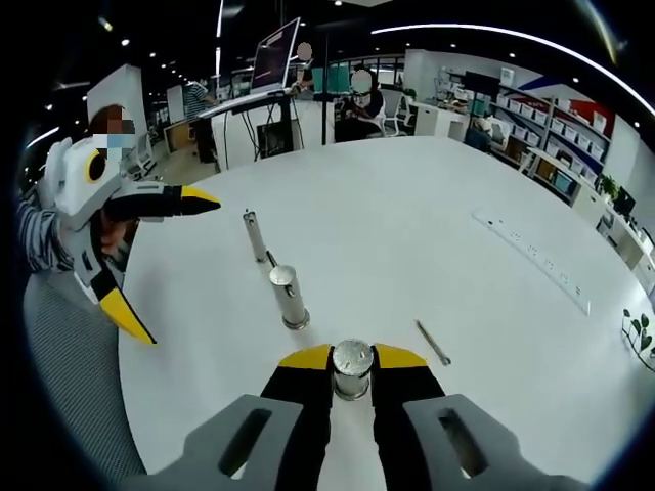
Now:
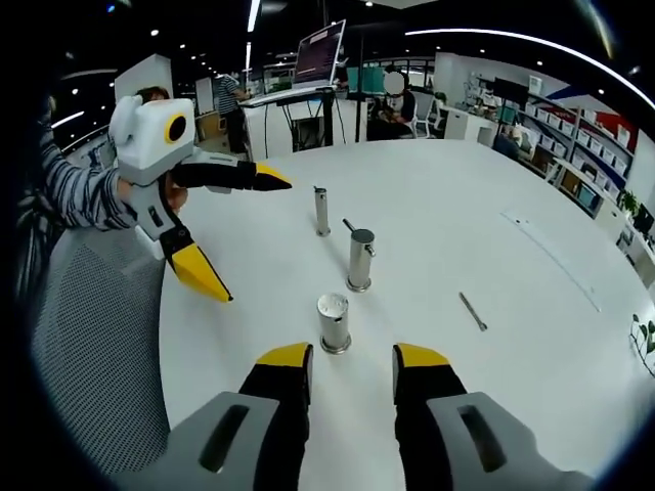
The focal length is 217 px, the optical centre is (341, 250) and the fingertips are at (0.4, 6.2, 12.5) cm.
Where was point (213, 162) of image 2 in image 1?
[139, 192]
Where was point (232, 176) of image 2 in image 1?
[161, 203]
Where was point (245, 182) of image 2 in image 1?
[175, 208]
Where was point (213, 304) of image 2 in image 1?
[148, 346]
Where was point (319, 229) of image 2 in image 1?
[257, 256]
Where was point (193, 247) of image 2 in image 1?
[116, 292]
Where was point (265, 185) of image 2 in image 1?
[195, 208]
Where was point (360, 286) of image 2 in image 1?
[298, 324]
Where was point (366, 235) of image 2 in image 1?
[287, 274]
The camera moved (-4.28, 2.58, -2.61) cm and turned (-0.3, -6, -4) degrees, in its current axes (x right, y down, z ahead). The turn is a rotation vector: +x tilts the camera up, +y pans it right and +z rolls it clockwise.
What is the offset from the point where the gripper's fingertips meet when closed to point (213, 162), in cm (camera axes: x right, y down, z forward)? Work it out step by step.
In image 1: (139, 192)
Lens distortion: too large to triangulate
Depth ≈ 19.2 cm
Right of the camera ≈ -13.9 cm
Down from the camera ≈ -9.6 cm
From the fingertips = (right, down, depth) − fingertips = (-13.9, -9.6, 19.2) − (0.4, 6.2, 12.5) = (-14.3, -15.8, 6.7) cm
Would closing now pinch that exact spot? no
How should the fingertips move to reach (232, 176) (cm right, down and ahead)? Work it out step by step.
In image 1: (161, 203)
Lens distortion: too large to triangulate
Depth ≈ 21.0 cm
Right of the camera ≈ -12.0 cm
Down from the camera ≈ -8.2 cm
From the fingertips = (right, down, depth) − fingertips = (-12.0, -8.2, 21.0) − (0.4, 6.2, 12.5) = (-12.4, -14.4, 8.5) cm
Would closing now pinch that exact spot? no
